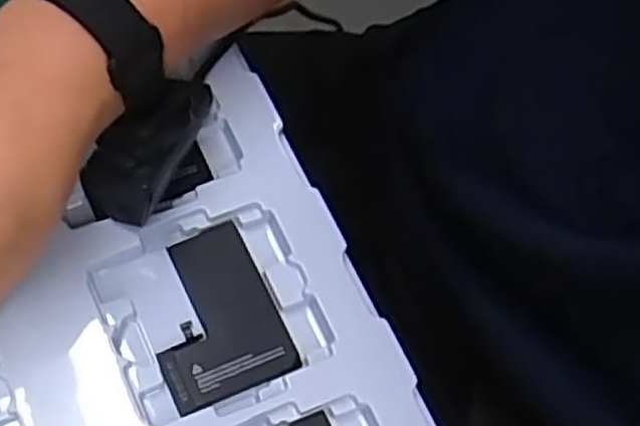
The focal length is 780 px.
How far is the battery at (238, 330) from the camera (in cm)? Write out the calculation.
Edges: (176, 244), (243, 392)
Physical size ~ 7.4 cm
Size in pixels = sqrt((243 - 176)**2 + (392 - 244)**2) = 162 px
Depth = focal length * physical size / size in pixels = 780 * 7.4 / 162 = 35.6 cm
